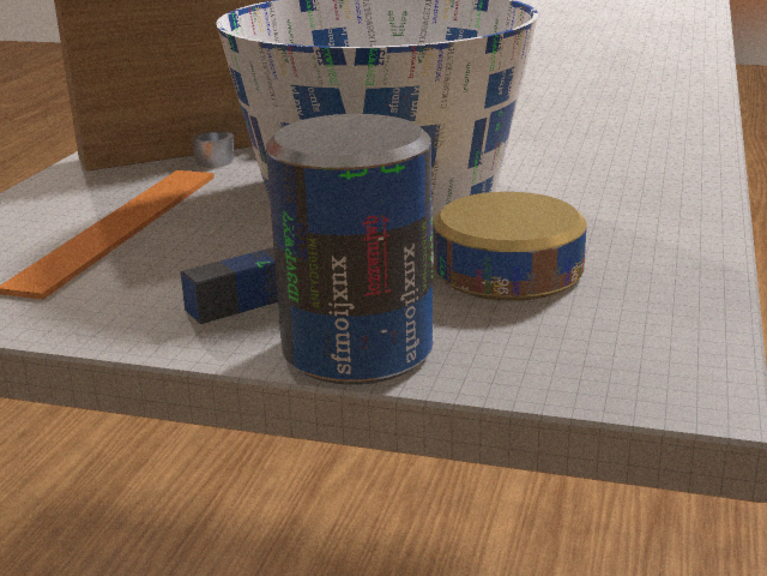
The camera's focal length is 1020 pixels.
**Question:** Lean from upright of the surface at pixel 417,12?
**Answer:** 11°

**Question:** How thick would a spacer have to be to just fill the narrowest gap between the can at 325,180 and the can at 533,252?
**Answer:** 4.4 cm

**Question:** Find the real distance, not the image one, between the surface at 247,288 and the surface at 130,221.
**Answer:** 16.1 cm

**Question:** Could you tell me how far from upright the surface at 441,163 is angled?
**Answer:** 12°

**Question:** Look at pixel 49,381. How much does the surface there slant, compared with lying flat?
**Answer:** 90°

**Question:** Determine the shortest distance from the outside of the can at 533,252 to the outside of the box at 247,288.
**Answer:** 7.3 cm

